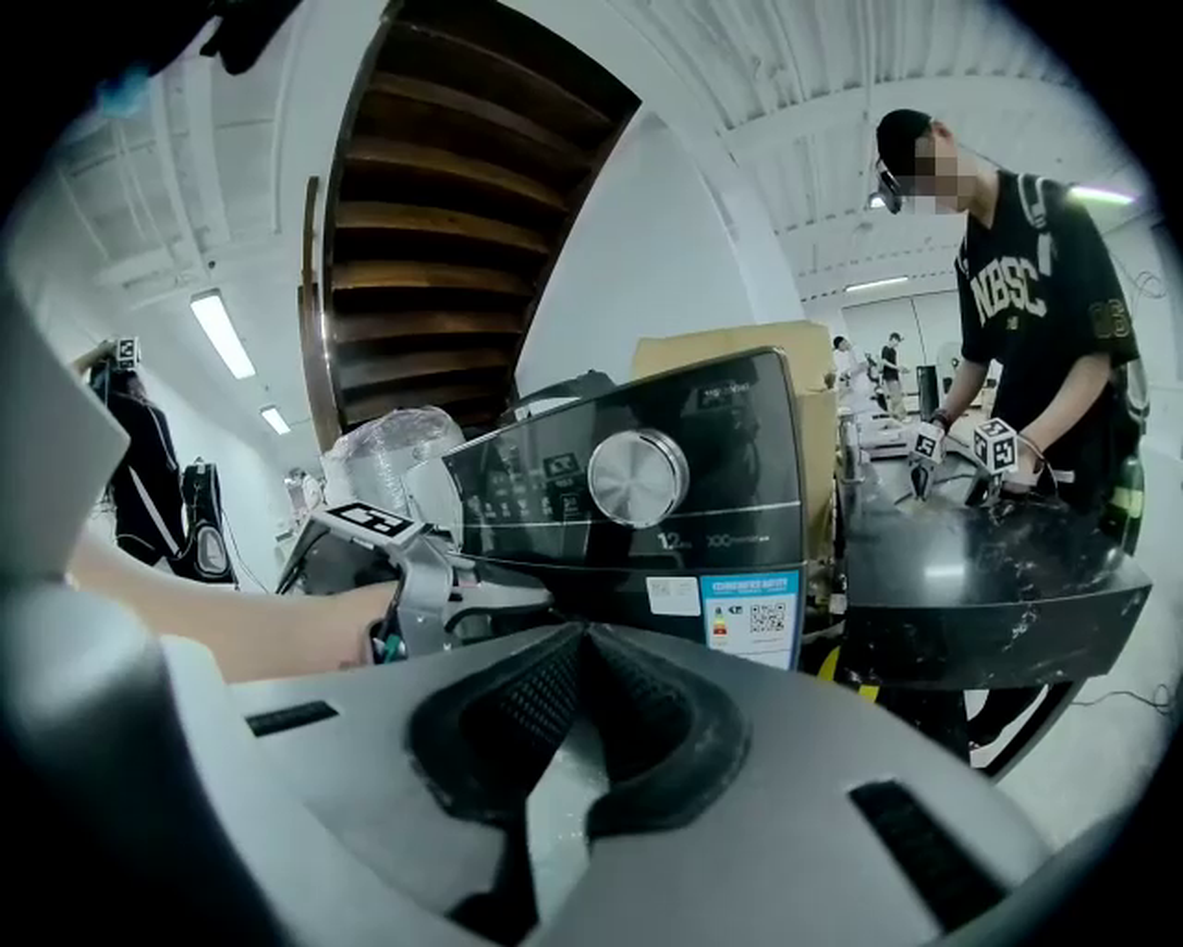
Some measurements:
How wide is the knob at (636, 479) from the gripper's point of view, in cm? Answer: 6.5 centimetres.
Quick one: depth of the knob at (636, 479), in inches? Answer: 6.8 inches.
